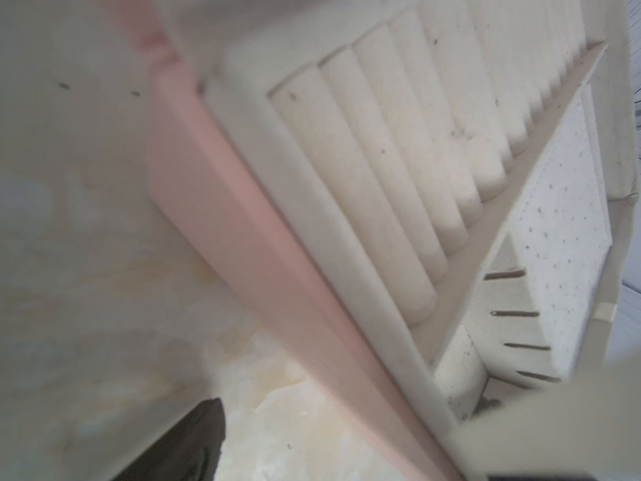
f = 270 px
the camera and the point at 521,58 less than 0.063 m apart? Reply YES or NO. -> NO
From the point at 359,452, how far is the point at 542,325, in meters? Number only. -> 0.109
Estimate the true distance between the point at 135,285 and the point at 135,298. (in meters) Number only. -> 0.004
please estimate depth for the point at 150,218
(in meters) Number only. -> 0.091
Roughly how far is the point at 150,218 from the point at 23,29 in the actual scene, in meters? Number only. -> 0.051
